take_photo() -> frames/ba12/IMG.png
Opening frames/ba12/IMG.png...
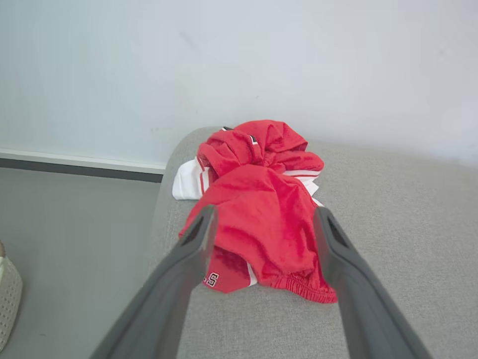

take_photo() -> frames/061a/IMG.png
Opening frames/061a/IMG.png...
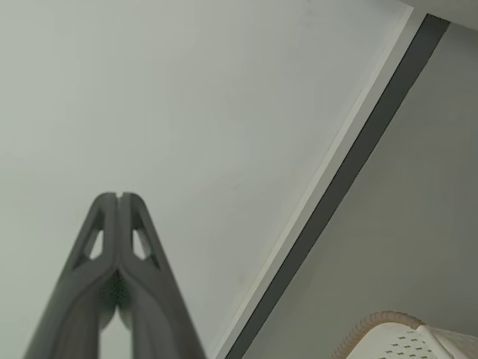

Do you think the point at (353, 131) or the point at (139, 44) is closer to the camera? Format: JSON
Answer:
{"answer": "point at (139, 44)"}
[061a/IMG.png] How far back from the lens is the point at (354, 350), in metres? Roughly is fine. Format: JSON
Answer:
{"answer_m": 0.54}
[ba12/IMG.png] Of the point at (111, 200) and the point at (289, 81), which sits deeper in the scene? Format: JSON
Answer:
{"answer": "point at (111, 200)"}
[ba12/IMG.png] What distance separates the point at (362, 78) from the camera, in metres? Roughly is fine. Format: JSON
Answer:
{"answer_m": 0.51}
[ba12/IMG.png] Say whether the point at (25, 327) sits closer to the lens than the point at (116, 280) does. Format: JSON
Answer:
{"answer": true}
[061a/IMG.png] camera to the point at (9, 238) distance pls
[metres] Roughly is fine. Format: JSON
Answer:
{"answer_m": 0.63}
